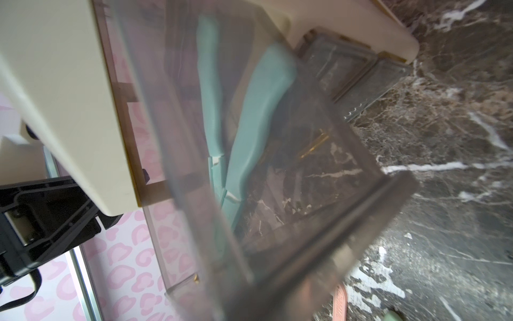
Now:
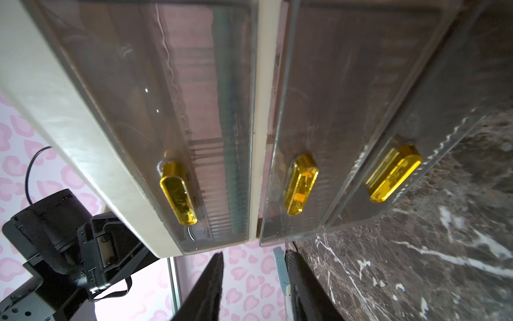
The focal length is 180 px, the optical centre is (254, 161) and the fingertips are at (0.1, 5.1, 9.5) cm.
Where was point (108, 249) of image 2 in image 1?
[25, 225]
